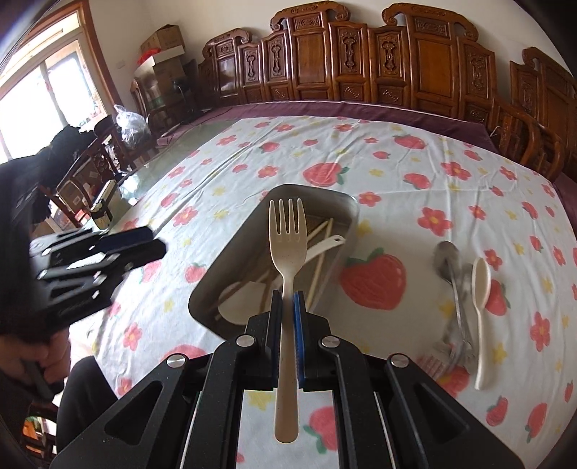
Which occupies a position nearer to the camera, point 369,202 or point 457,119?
point 369,202

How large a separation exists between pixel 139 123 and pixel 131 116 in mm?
102

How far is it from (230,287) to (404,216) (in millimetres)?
253

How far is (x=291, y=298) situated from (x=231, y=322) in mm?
118

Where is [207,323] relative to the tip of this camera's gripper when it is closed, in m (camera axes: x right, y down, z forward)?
(-0.083, 0.046, 0.079)

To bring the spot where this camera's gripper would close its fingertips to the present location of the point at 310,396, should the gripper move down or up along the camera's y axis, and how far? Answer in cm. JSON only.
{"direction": "down", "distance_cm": 10.8}

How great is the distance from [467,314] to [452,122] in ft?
3.288

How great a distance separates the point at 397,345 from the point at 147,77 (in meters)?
2.212

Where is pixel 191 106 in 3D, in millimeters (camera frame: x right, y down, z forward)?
(-790, -1134, 1456)

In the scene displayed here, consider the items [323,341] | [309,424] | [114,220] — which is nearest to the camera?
[323,341]

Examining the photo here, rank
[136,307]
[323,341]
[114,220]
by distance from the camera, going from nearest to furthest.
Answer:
1. [323,341]
2. [136,307]
3. [114,220]

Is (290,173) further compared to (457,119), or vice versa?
(457,119)

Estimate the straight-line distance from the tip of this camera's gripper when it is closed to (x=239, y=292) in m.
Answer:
0.119

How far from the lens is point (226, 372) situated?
0.198ft

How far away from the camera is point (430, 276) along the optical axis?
222 millimetres

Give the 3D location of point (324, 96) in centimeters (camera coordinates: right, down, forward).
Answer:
(21.8, -85.6, 108.2)

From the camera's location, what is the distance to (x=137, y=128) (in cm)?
132.4

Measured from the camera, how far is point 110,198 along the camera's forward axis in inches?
19.35

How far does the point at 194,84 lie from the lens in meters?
1.410

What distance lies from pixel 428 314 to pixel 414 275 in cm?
5.1

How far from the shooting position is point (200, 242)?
0.337 metres

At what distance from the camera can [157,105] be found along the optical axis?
4.474 feet

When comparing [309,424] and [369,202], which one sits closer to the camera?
[309,424]

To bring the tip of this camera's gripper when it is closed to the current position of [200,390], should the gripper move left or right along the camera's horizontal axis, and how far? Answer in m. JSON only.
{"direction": "left", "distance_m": 0.033}

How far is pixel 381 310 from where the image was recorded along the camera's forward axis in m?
0.214

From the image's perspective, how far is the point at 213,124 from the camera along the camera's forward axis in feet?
2.579

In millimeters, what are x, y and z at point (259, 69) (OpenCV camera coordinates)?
(-188, -1173, 1156)
